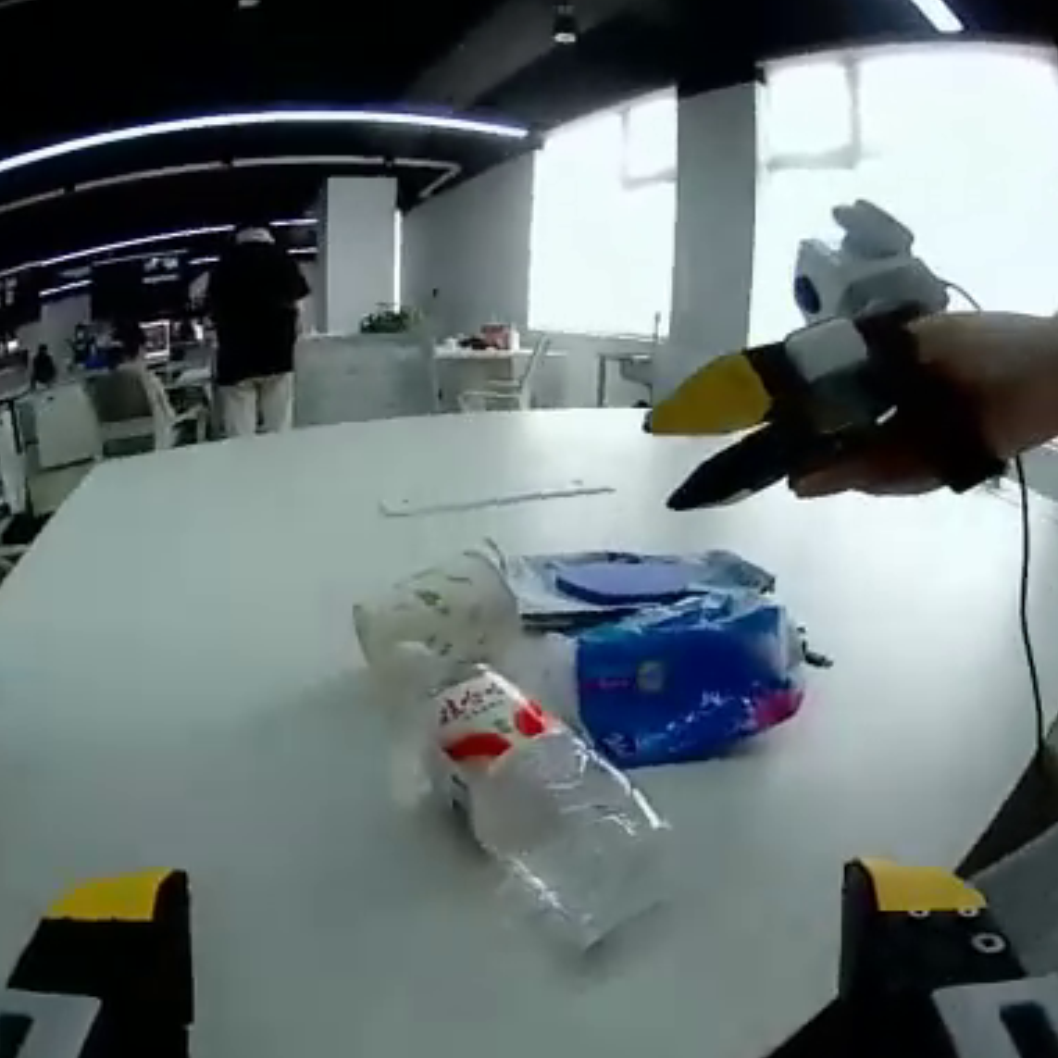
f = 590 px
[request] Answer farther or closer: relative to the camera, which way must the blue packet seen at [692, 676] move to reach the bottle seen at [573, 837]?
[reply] closer
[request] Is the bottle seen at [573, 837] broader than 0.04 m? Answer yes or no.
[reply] yes
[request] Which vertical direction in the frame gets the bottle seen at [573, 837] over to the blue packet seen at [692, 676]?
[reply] up
